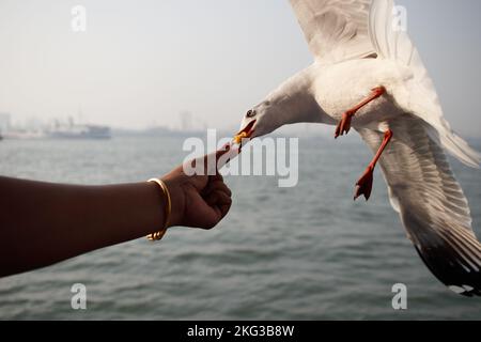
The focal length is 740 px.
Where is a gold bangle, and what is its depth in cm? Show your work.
Pixel: (168, 211)
Opposite edges: (160, 239), (163, 181)
Size in pixels = sqrt((163 - 160)^2 + (239 - 181)^2) = 58 px
Actual size: about 6.5 cm
Distance = focal length * actual size / size in pixels = 740 * 6.5 / 58 = 82.9 cm
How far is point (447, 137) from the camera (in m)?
0.835
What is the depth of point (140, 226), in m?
0.782
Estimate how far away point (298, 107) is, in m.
1.000
